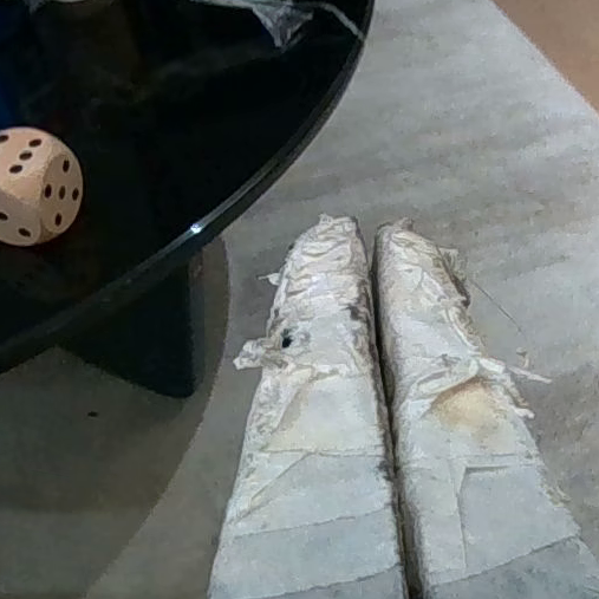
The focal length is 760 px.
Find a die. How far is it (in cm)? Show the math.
Location: (23, 175)
Edges: (22, 128), (22, 246)
Size in pixels = 246 − 128 = 118 px
Real size ≈ 6.5 cm
Distance from the camera = focal length × real size / size in pixels = 760 × 6.5 / 118 = 41.9 cm
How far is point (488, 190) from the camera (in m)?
1.065
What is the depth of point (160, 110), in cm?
51.3
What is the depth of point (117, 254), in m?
0.427
